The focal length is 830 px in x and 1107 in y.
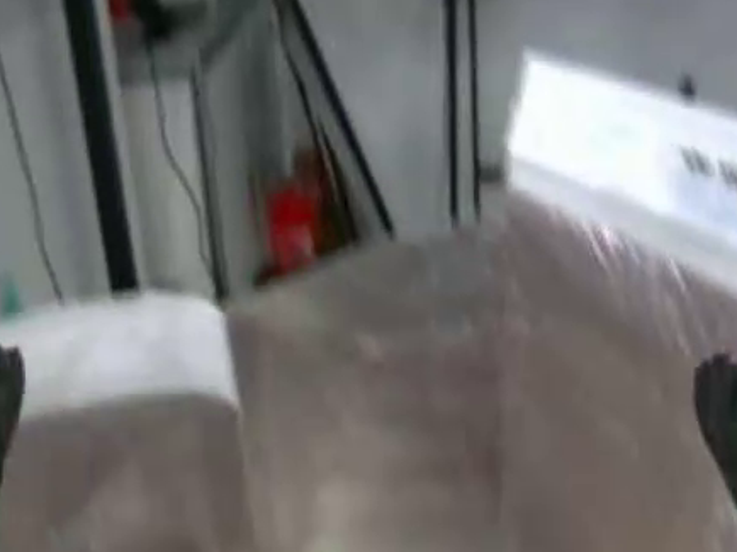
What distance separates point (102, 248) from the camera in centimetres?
148.3

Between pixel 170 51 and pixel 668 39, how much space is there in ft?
5.63

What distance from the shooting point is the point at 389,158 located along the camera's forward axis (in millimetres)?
3098

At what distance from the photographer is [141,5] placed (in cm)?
200.3

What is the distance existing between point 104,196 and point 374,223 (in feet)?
5.67

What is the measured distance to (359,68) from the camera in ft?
9.88

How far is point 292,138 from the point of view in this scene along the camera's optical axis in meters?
3.07

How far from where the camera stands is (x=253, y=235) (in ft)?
8.48

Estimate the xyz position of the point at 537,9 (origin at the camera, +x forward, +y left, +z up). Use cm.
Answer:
(287.8, -54.7, 64.9)

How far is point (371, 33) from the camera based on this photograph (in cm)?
297.0

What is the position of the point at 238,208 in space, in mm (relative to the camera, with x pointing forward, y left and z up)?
(2369, 373, 139)

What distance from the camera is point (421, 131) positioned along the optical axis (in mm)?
3057

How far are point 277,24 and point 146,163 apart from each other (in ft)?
3.49

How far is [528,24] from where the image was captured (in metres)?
2.90

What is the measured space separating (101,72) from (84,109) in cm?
6.0

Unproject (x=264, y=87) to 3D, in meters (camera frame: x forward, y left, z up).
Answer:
(2.860, 0.360, 0.471)
